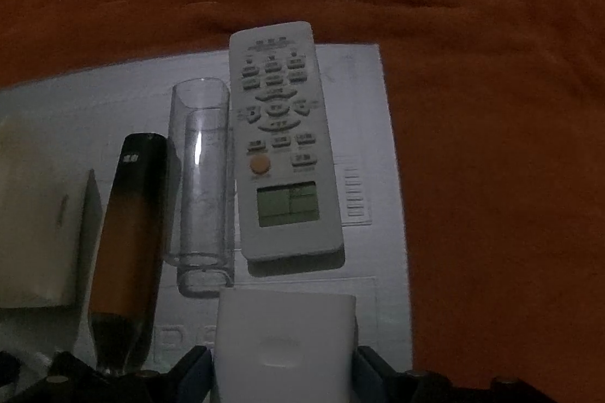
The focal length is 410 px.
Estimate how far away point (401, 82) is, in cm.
24.5
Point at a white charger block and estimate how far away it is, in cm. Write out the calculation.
Position in the image: (284, 351)
Edge pixels: (214, 357), (351, 370)
Apparent span = √((351 - 214)² + (370 - 357)²) = 138 px
Physical span ≈ 4.7 cm
Depth = focal length · physical span / apparent span = 410 · 4.7 / 138 = 14.0 cm
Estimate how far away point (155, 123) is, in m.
0.217
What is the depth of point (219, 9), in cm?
27.3
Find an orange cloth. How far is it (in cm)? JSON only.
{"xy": [529, 111], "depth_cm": 23.4}
